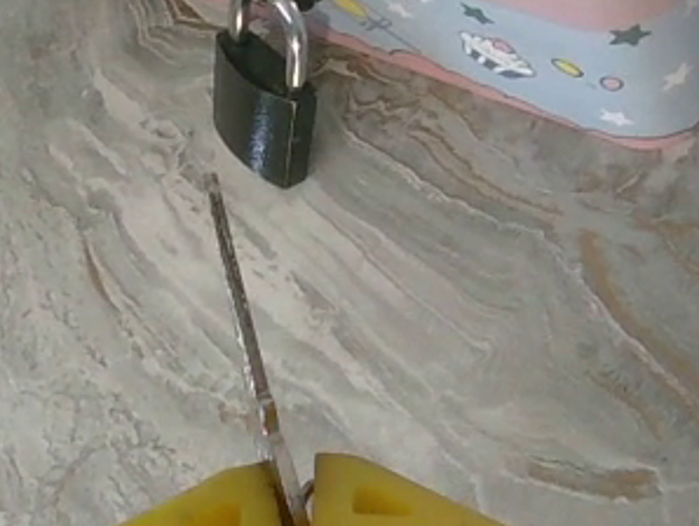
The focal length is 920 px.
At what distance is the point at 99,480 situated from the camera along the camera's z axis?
230 millimetres

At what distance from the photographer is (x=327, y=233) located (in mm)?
224

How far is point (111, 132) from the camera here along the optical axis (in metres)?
0.260

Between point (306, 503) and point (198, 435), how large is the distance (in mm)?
144

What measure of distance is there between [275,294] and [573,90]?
0.090m

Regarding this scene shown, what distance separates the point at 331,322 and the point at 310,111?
0.162ft

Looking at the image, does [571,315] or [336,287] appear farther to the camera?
[336,287]

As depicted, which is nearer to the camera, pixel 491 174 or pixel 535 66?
pixel 535 66

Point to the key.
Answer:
[242,308]

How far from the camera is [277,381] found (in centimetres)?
21.8

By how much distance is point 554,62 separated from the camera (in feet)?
0.503

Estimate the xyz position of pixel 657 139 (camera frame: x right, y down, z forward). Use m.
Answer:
(0.063, -0.026, 0.191)

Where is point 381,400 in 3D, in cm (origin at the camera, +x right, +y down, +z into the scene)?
(0.7, 3.0, 20.7)

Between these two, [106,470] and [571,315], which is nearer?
[571,315]

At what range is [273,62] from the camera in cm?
19.8

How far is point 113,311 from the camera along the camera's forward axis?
0.796 ft

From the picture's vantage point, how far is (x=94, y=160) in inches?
10.22

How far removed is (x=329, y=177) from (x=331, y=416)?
58 mm
